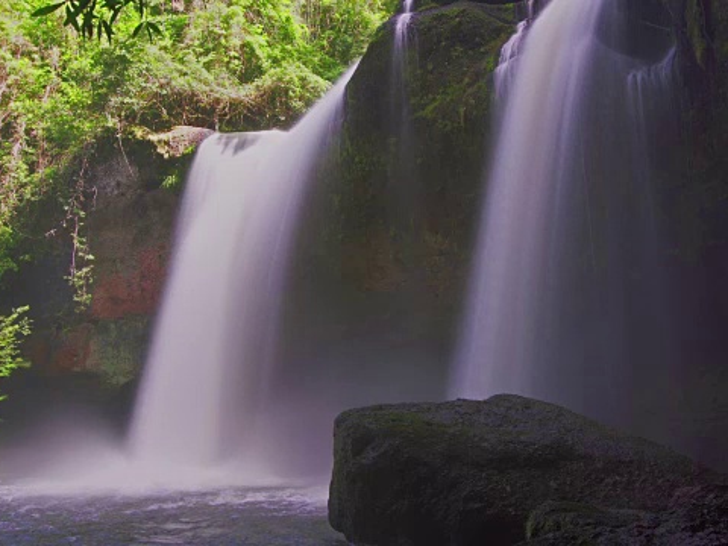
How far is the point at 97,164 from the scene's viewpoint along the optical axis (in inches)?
575

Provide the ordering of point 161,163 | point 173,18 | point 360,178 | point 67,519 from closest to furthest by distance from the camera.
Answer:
point 67,519, point 360,178, point 161,163, point 173,18

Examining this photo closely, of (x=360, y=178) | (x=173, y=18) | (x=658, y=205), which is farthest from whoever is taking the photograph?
(x=173, y=18)

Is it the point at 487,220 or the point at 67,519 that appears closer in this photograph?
the point at 67,519

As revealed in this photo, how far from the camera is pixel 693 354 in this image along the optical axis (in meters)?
9.11

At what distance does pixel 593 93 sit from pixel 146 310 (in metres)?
8.54

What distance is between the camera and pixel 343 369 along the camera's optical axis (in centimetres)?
1342

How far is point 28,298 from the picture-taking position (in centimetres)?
1512

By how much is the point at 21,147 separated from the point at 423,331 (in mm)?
8989

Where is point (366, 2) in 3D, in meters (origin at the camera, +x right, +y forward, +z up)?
(0.06, 19.70, 6.72)

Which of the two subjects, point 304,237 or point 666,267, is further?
point 304,237

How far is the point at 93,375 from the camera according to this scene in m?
14.2

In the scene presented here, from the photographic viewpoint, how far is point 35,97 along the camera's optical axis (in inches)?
652

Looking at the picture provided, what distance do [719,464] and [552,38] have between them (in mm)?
5084

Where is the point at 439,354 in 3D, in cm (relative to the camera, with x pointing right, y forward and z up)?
(115, 1211, -124)

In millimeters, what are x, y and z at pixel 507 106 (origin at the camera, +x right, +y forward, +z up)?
(1709, 9458, 1980)

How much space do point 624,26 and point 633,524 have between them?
758cm

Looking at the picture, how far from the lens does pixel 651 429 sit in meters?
9.31

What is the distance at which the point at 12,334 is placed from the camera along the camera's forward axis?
14278 mm

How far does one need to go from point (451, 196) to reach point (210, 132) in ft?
18.7

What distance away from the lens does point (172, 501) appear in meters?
8.54

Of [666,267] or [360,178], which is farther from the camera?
[360,178]

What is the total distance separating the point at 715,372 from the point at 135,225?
9882mm
